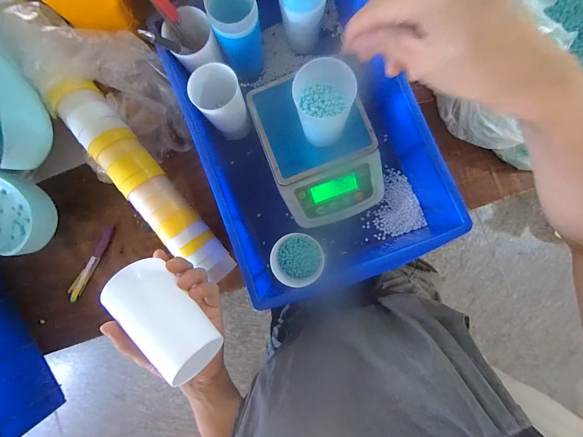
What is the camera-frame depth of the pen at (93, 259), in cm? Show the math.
Edge pixels: (112, 225), (69, 300)
Real size across the view ≈ 14.3 cm
Size in the image = √((112 - 69)² + (300 - 225)²) = 86 px
Focal length ≈ 270 px
Depth = focal length · real size / size in the image = 270 · 14.3 / 86 = 44.9 cm
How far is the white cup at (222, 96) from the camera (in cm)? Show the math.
Edge pixels: (206, 63), (232, 139)
Real size across the view ≈ 11.5 cm
Size in the image = √((232 - 206)² + (139 - 63)²) = 80 px
Depth = focal length · real size / size in the image = 270 · 11.5 / 80 = 38.8 cm
